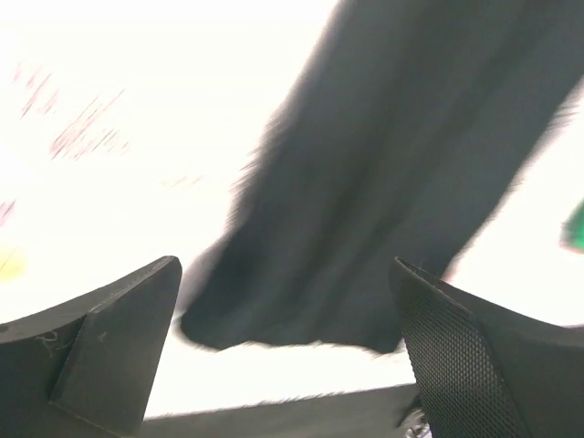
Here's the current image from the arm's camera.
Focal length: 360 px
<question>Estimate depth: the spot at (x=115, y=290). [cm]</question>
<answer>10.4 centimeters</answer>
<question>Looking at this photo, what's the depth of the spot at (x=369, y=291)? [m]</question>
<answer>0.286 meters</answer>
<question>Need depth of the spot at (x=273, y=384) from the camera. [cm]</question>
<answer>28.6 centimeters</answer>
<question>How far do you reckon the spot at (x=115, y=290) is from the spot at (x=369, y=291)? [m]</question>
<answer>0.219 meters</answer>
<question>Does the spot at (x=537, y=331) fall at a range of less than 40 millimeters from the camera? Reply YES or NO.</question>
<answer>NO</answer>
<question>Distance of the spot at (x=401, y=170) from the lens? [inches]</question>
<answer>9.3 inches</answer>
